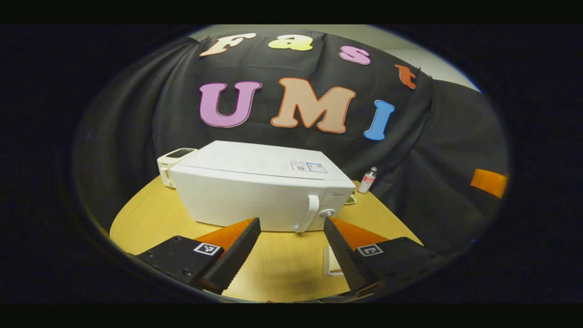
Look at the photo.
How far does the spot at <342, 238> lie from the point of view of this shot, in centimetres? 10.1 cm
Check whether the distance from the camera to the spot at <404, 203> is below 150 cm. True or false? true
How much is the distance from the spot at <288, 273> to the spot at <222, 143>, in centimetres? 49.1 cm
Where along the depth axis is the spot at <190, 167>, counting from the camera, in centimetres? 25.6 cm
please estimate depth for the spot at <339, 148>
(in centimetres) 69.9 cm
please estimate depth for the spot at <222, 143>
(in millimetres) 459 mm
